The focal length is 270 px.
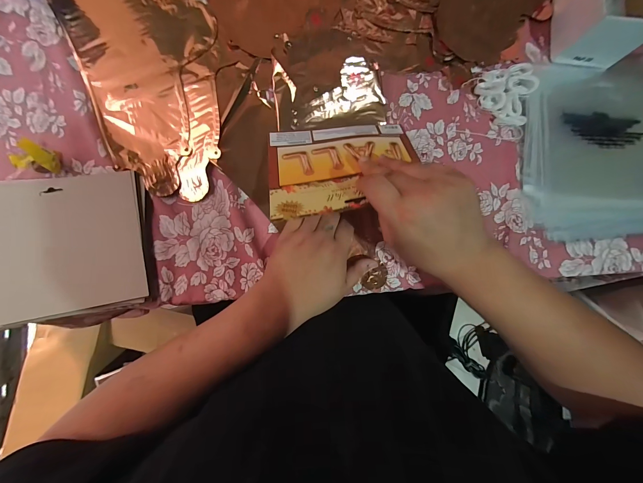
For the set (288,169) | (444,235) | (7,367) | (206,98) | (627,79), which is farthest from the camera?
(7,367)

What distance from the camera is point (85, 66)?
0.371 meters

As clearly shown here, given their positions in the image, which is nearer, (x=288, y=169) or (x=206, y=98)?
(x=288, y=169)

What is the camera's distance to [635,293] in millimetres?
602

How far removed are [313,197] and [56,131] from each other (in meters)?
0.365

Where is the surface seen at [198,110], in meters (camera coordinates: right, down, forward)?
(-0.170, -0.181, 0.376)

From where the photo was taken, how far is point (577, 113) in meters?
0.402

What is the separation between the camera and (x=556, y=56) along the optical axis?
40.8 cm

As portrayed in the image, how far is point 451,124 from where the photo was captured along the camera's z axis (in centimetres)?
40.2

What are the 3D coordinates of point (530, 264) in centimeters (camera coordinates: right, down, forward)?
(30.1, 3.3, 39.3)

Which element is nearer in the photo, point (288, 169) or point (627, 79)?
point (288, 169)

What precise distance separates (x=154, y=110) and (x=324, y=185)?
0.266 metres

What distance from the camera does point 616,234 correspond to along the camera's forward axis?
1.318 feet

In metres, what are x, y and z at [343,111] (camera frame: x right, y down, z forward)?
(0.031, -0.184, 0.387)

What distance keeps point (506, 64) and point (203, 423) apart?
1.960 ft

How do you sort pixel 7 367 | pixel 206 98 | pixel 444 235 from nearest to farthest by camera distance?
pixel 444 235 < pixel 206 98 < pixel 7 367

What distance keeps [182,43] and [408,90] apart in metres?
0.330

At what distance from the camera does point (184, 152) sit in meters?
0.370

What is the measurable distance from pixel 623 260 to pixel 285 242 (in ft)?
1.613

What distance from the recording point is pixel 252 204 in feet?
1.232

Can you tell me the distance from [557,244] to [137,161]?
0.602 metres

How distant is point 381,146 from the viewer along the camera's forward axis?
1.170ft

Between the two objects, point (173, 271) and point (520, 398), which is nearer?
point (173, 271)
